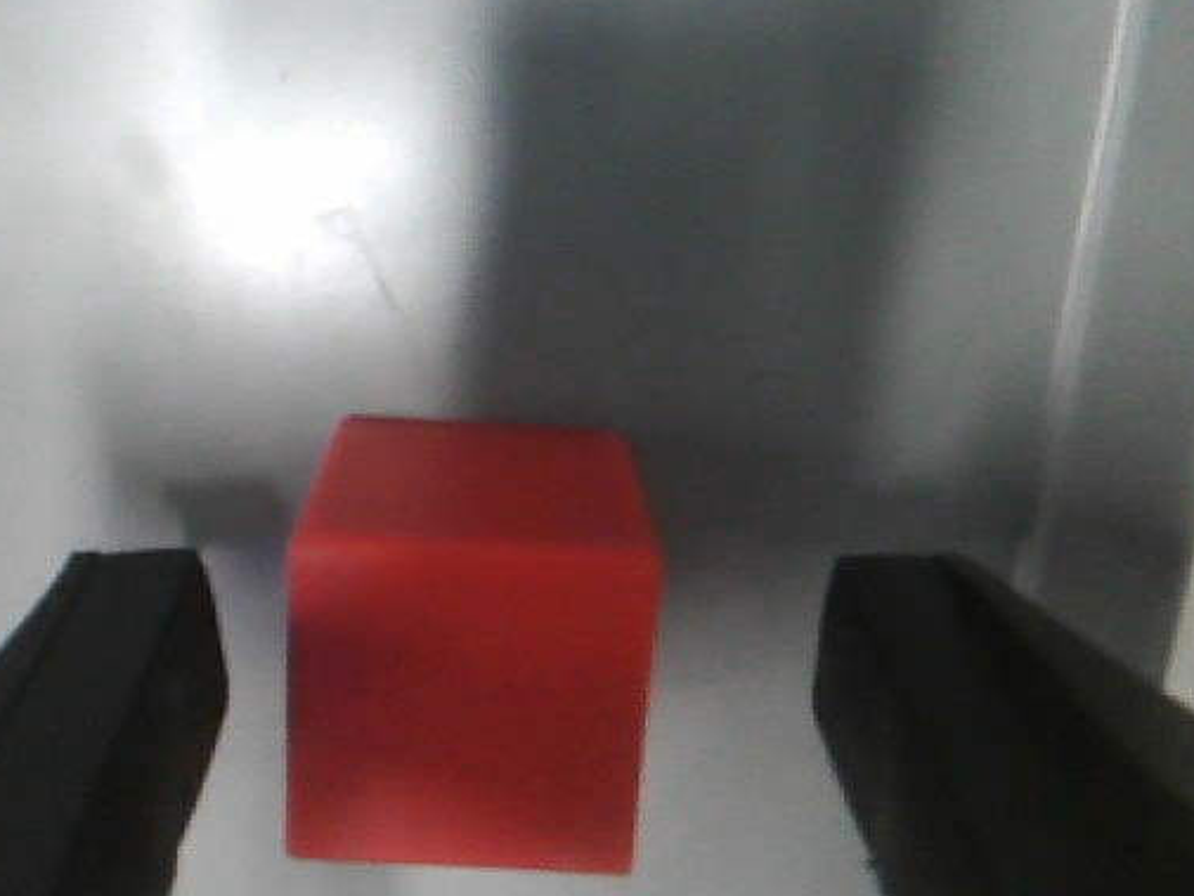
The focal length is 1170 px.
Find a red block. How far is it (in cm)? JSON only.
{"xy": [476, 566], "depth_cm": 10.4}
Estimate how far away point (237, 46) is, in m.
0.127
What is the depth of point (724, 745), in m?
0.146
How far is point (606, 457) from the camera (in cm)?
12.6
